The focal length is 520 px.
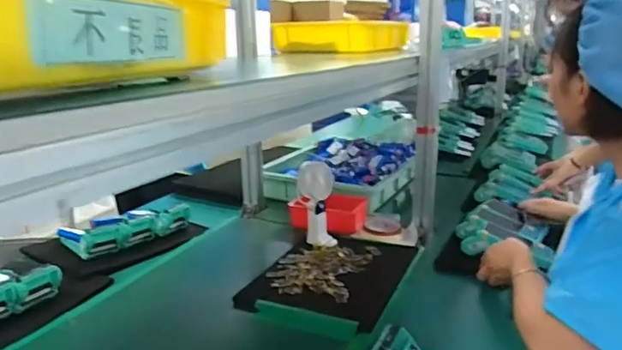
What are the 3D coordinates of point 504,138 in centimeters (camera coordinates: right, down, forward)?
(78.3, -14.8, 210.0)

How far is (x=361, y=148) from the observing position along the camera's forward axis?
1.704 meters

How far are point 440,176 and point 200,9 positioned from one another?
4.381 feet

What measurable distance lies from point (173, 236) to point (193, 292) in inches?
11.16

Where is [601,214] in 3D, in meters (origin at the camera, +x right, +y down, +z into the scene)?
(0.379, 0.052, 0.677)

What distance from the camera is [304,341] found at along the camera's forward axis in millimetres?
958

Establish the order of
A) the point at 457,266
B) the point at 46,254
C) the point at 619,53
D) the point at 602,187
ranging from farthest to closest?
the point at 46,254 → the point at 457,266 → the point at 602,187 → the point at 619,53

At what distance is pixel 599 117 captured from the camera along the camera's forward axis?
792 mm

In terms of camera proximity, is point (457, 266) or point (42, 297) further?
point (457, 266)

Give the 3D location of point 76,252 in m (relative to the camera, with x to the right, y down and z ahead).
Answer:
(-0.501, 0.166, 1.108)

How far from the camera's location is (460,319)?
96.3 cm

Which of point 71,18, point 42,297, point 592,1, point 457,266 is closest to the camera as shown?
point 71,18

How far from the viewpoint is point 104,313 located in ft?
3.003

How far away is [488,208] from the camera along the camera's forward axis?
48.97 inches

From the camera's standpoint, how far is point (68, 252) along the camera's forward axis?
3.710 ft

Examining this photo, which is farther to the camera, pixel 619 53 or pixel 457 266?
pixel 457 266

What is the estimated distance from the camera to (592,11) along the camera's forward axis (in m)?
0.710

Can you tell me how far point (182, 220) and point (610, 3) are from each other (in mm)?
964

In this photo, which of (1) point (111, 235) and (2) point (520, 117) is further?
(2) point (520, 117)

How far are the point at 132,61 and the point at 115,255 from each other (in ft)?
2.672

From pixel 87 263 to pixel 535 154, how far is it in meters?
1.547

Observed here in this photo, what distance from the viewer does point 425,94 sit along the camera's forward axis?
3.671 feet

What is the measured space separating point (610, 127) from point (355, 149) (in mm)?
980
